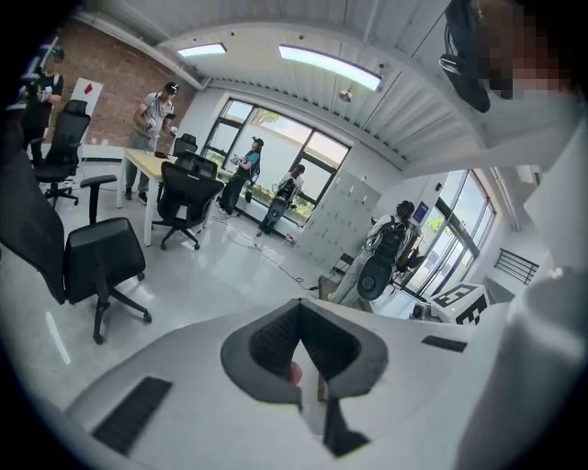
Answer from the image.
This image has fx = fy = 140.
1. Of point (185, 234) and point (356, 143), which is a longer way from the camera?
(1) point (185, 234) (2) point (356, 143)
(2) point (356, 143)
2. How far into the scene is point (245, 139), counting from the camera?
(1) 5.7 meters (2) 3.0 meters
(2) 3.0 meters
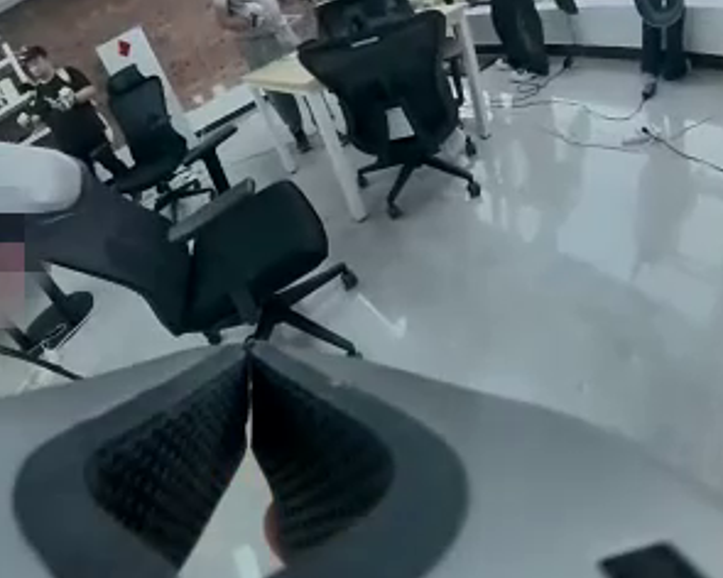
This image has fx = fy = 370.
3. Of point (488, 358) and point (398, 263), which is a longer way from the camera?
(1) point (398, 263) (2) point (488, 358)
(1) point (398, 263)
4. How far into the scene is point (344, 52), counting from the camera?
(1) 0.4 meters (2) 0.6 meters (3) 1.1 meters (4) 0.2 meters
(3) 1.1 meters
